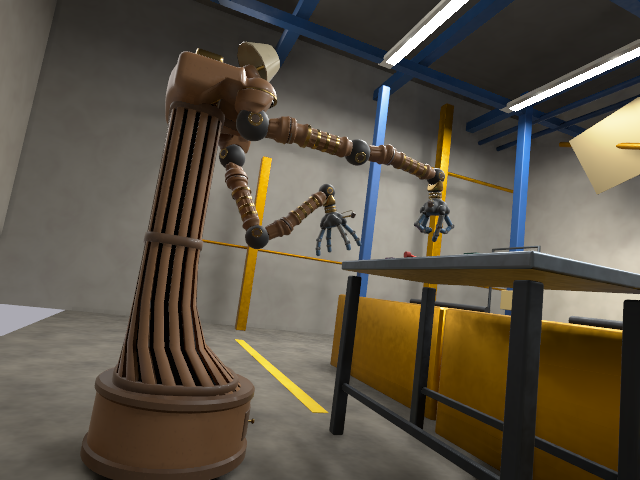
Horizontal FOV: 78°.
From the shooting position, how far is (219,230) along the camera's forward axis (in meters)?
6.254

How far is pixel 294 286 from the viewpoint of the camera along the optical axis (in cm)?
664.1

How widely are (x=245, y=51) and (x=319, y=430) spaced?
187.3 centimetres

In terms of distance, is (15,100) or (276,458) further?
(15,100)

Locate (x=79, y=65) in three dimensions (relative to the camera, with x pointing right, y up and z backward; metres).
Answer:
(-3.438, 2.494, -5.696)

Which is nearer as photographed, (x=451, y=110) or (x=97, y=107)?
(x=97, y=107)

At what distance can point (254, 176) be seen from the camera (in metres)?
6.524

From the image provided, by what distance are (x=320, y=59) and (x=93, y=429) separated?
698.3cm

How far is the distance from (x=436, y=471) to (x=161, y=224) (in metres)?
1.526

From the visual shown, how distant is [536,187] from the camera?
8.416 metres

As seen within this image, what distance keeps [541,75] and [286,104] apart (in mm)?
4567

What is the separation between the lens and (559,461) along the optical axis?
1561 millimetres

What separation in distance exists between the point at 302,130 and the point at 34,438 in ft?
5.130

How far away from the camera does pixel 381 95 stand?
19.107 feet

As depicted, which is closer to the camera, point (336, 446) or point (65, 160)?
point (336, 446)

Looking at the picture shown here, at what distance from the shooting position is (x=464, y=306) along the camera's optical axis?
3278 mm

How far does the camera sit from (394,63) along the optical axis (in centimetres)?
584.4

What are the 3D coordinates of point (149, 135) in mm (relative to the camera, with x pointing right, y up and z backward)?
(-2556, 1567, -5975)

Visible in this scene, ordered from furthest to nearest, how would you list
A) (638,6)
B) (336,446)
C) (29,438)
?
(638,6) > (336,446) > (29,438)

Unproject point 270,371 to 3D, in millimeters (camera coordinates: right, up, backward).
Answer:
(-402, -1068, -3238)

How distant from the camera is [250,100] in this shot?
1.453 m

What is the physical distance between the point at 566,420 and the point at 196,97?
187.7 centimetres

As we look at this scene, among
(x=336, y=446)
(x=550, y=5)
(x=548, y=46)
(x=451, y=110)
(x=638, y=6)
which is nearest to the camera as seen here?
(x=336, y=446)
